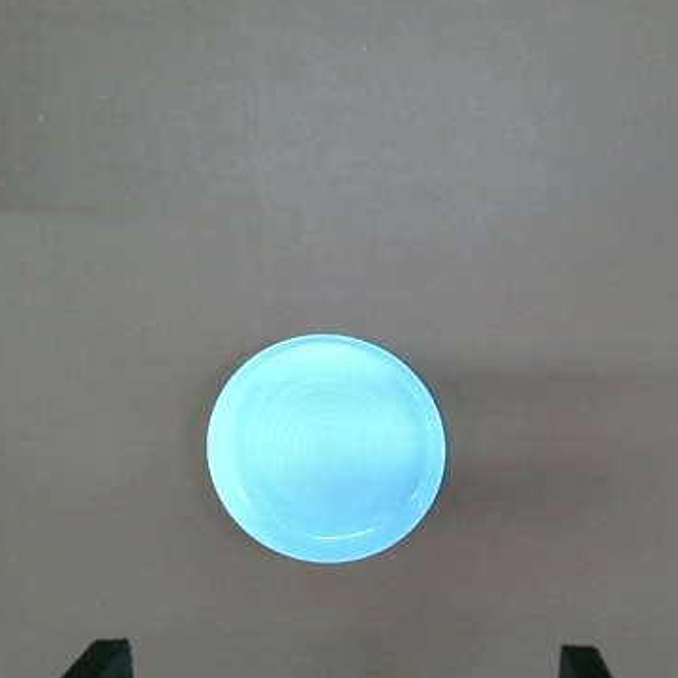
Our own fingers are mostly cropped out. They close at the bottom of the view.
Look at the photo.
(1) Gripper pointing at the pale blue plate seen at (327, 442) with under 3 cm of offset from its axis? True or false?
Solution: false
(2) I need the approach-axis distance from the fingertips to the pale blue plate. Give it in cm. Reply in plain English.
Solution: 41.6 cm more.
